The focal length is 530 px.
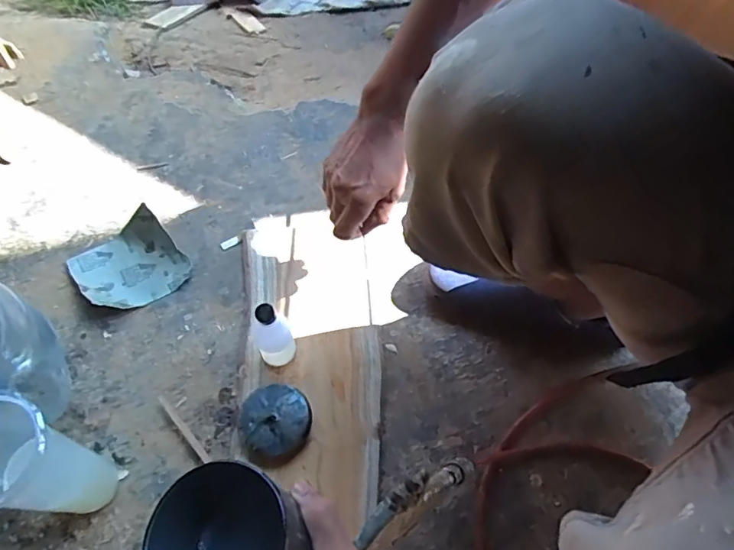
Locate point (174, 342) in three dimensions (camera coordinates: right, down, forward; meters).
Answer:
(-0.238, 0.084, 0.655)

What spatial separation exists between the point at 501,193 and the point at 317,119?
64.5cm

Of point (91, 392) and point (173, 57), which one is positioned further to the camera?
point (173, 57)

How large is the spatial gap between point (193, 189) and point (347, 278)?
0.278m

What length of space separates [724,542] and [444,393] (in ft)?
1.468

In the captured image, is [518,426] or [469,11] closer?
[469,11]

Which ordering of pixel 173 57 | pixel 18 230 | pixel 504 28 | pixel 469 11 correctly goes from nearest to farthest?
pixel 504 28
pixel 469 11
pixel 18 230
pixel 173 57

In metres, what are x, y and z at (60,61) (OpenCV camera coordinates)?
(-0.542, -0.378, 0.937)

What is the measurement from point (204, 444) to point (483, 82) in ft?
1.669

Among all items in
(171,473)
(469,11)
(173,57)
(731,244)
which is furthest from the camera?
(173,57)

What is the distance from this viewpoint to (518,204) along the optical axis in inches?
9.74

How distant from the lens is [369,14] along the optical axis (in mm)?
1162

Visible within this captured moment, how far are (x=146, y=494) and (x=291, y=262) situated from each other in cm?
31.5

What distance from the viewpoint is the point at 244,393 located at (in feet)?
2.028

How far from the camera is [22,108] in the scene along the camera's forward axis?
85.8 cm

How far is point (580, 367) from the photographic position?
63.8 cm

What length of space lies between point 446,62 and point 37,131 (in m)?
0.793

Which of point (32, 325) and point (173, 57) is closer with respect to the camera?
point (32, 325)

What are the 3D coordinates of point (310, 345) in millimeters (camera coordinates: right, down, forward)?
(-68, 86, 642)

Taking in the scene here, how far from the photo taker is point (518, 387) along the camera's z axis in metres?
0.623

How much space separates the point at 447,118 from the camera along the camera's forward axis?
25.2 centimetres

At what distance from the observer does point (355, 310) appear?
2.159 ft

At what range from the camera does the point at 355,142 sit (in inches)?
20.94
